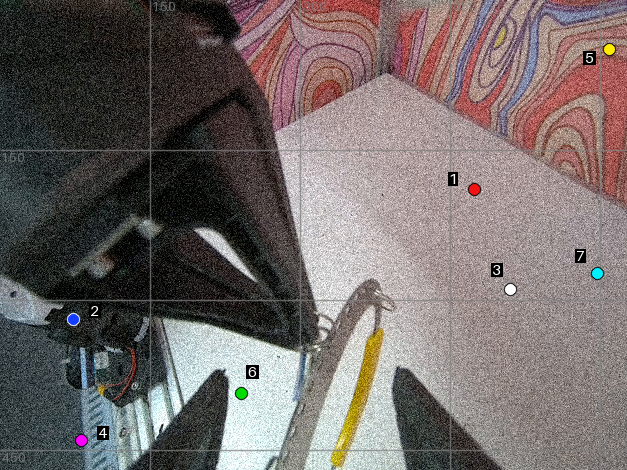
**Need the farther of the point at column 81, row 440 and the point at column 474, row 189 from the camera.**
The point at column 474, row 189.

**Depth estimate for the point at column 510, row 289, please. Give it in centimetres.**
38.7cm.

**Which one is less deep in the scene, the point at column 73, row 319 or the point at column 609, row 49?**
The point at column 73, row 319.

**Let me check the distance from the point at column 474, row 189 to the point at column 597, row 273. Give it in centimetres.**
19.9cm.

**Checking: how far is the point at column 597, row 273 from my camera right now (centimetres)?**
38.7cm.

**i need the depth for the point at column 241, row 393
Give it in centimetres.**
35.3cm.

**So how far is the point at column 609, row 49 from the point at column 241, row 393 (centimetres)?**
70.1cm.

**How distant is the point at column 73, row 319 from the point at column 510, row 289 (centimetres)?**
56.2cm.

